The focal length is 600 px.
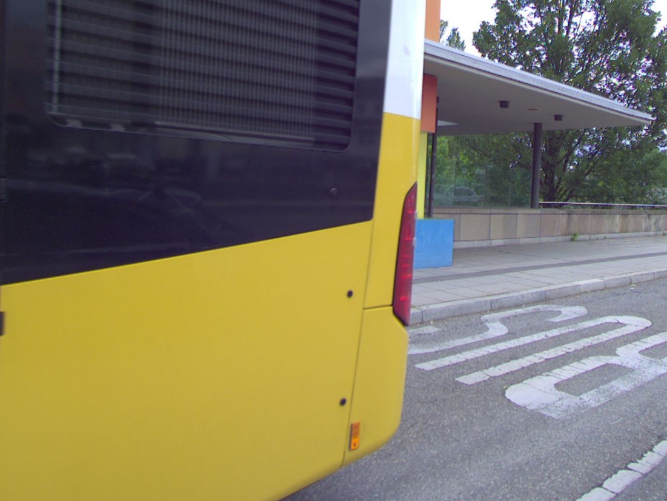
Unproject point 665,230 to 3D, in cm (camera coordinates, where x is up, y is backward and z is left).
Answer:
(69, -2152, -1236)

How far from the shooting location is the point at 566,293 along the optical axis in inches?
340

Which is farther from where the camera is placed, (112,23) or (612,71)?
(612,71)

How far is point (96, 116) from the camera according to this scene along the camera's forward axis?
73.7 inches

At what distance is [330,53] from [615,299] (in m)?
7.44

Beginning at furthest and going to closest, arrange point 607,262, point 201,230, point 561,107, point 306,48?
point 561,107 > point 607,262 > point 306,48 > point 201,230

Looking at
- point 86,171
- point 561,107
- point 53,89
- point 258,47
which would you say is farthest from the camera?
point 561,107

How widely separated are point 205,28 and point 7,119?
2.26ft

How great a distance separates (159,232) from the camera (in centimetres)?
186

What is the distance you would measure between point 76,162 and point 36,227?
0.19 m

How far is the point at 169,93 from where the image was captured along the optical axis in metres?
1.98

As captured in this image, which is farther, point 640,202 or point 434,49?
point 640,202

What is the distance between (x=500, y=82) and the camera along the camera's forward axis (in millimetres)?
10790

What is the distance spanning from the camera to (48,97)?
5.41 ft

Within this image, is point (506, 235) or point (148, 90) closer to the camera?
point (148, 90)

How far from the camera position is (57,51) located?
5.68 ft

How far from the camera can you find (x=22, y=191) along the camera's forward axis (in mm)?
1671

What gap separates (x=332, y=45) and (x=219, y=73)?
0.58 meters

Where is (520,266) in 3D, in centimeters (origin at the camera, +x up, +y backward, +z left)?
(-27, -1005, -318)

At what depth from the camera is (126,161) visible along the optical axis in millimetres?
1804

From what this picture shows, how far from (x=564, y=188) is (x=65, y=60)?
27779 millimetres

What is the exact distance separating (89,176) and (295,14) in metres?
0.97

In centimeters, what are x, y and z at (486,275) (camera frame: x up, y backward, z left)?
(-37, -903, -233)
